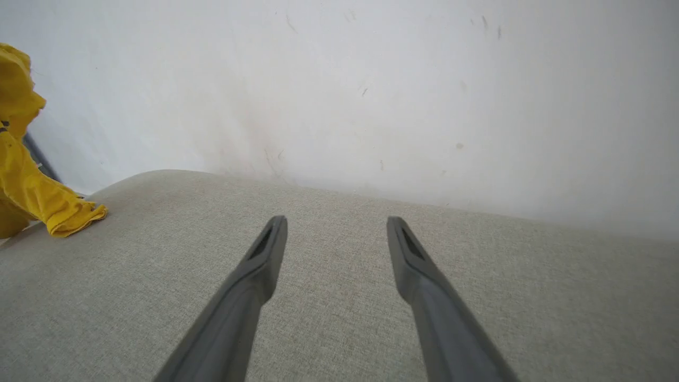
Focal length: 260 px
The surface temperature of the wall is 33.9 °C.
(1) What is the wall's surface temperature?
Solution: The wall's surface temperature is 33.9 °C.
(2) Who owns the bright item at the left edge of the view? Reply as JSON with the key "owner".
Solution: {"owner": "can't tell from the photo"}
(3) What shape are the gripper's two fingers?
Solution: They are long and narrow, slanting inward toward blunt tips.
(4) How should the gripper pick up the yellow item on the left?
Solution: It should gently pinch a loose fold and lift slowly, since the item looks soft and could snag or drag.
(5) Check if the white wall seen at column 372, row 80 is closer to camera than the point at column 620, row 257. Yes or no?
Solution: no
